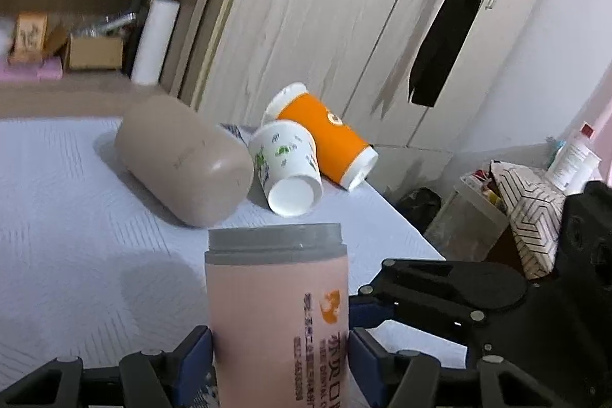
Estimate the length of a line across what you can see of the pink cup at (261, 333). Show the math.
True span ≈ 4.9 cm
Edge pixels: (212, 335), (348, 330)
Span in the image = √((348 − 212)² + (335 − 330)²) = 136 px
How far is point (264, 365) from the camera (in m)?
0.127
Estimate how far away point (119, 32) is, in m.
0.701
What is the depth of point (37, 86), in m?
0.567
